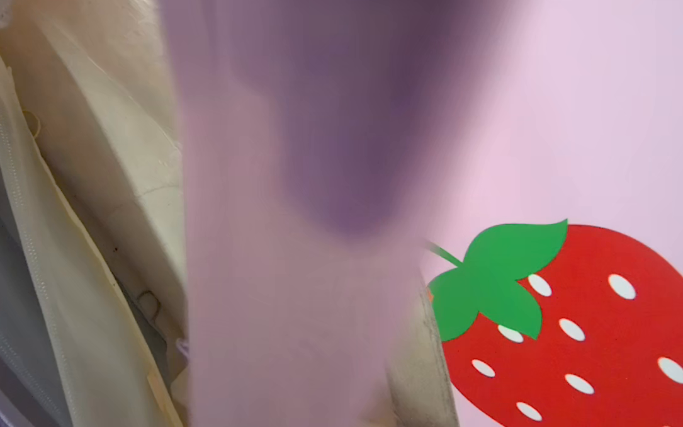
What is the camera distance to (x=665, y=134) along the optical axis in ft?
0.861

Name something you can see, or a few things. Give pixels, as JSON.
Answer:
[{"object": "purple pencil pouch", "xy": [297, 99]}]

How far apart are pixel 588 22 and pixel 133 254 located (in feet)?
1.094

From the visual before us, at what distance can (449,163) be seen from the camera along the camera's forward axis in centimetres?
30.8

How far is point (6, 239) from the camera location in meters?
0.162

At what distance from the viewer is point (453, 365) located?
38.3 cm

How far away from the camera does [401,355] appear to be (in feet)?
0.776

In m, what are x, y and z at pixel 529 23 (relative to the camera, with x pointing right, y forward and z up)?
(0.104, 0.262, 0.103)

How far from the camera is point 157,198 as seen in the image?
0.287 meters

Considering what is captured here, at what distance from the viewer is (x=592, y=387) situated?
340mm

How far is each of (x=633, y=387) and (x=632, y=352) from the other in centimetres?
2.3

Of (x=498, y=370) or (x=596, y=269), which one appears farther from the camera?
(x=498, y=370)

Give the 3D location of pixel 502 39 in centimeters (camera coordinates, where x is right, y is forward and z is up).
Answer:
(9.3, 27.0, 9.8)

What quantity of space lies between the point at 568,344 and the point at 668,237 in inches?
3.55

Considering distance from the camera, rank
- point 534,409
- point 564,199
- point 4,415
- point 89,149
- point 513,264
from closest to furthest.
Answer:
point 4,415, point 89,149, point 564,199, point 513,264, point 534,409

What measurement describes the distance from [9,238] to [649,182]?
0.329 metres

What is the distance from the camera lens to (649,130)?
0.264 metres

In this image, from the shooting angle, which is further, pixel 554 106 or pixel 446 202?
pixel 446 202
